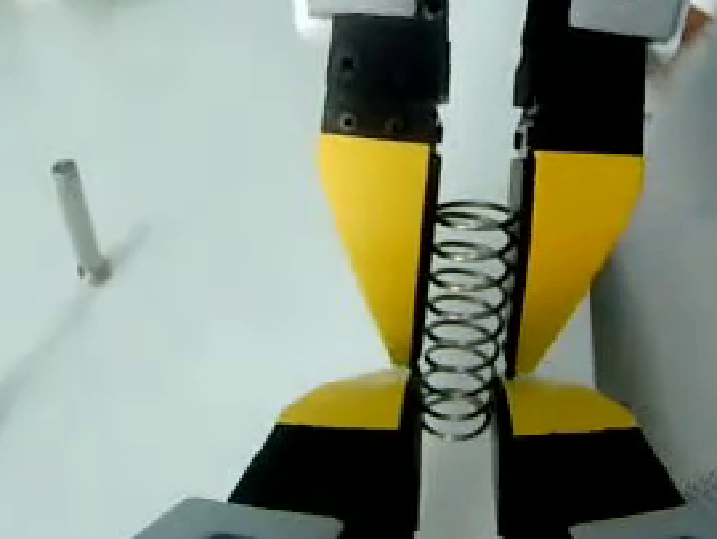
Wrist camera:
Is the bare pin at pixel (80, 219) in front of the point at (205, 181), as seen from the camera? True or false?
true

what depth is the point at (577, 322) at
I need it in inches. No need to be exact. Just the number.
9

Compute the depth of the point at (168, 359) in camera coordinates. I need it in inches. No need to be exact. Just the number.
9

